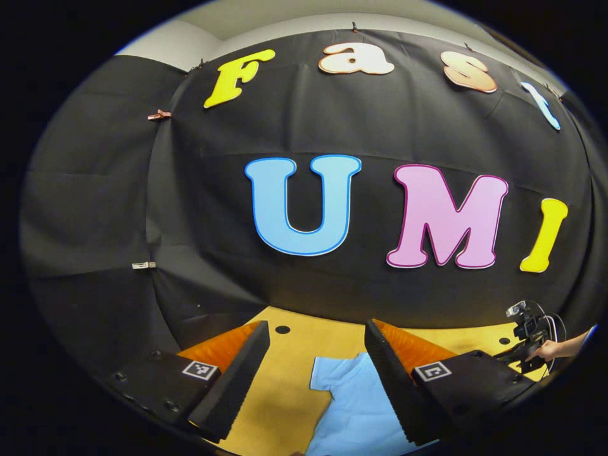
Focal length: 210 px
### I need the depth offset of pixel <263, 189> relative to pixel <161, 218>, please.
-0.109 m

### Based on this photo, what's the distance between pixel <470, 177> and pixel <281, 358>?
0.788 m

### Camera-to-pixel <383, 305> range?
0.584 m

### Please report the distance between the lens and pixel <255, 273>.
0.701 m

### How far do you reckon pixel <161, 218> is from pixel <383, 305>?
0.901 m

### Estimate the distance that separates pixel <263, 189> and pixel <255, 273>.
0.336 m

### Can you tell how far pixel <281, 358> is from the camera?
0.496 m

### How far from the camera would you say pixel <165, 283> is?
0.667 m

